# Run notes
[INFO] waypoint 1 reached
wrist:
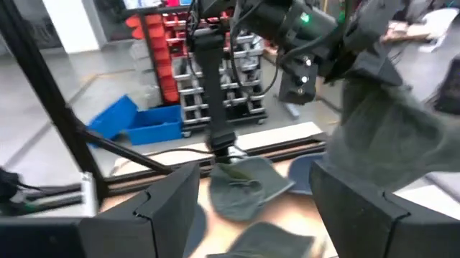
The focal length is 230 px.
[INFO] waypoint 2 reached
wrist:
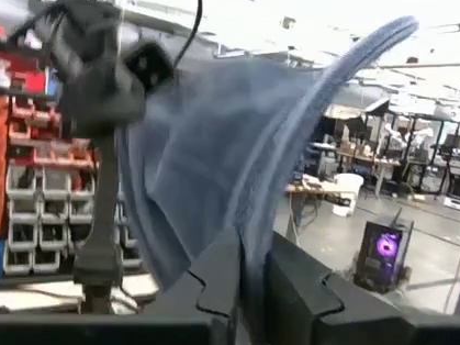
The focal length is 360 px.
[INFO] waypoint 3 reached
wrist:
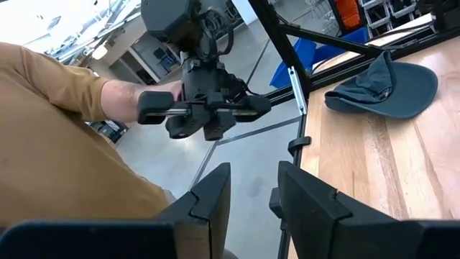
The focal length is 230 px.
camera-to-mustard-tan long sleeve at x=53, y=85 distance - 1.6 ft
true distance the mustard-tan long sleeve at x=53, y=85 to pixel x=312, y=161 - 1.9 ft
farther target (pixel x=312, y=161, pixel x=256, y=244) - pixel x=256, y=244
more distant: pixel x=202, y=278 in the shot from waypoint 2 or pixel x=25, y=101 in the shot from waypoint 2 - pixel x=25, y=101 in the shot from waypoint 2
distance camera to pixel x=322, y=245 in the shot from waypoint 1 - 1.6 ft
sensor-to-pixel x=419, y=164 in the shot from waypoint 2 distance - 17.5 ft
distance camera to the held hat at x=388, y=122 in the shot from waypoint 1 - 0.9 ft
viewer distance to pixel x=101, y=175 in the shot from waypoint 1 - 2.1 ft
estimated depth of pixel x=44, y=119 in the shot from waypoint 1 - 10.4 ft
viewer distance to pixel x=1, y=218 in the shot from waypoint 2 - 7.7 ft
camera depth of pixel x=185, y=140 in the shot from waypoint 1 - 7.9 ft
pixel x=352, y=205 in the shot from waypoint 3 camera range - 0.2 ft
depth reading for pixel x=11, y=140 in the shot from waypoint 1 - 9.1 ft
